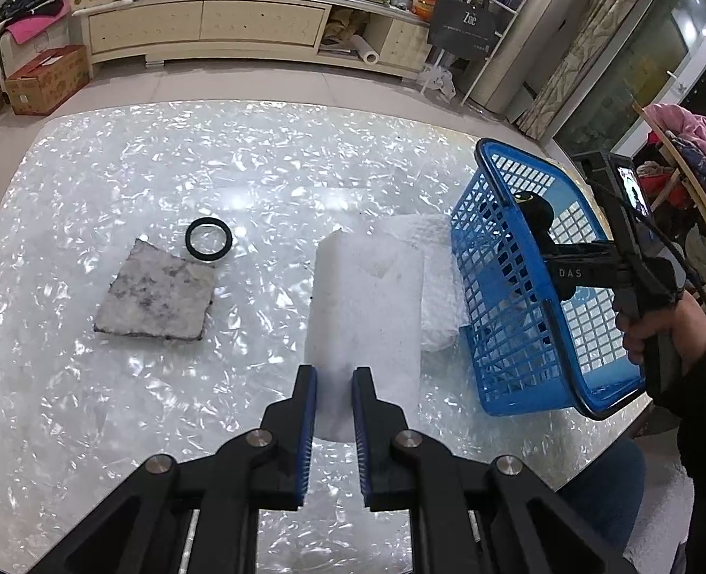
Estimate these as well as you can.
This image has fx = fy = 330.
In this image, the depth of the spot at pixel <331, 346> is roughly 4.8 in.
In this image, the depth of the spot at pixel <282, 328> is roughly 10.6 in.
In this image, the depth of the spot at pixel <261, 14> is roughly 39.8 in.
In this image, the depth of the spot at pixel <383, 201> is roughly 15.0 in.
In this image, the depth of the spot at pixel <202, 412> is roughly 8.5 in.
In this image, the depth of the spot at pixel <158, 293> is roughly 9.4 in.
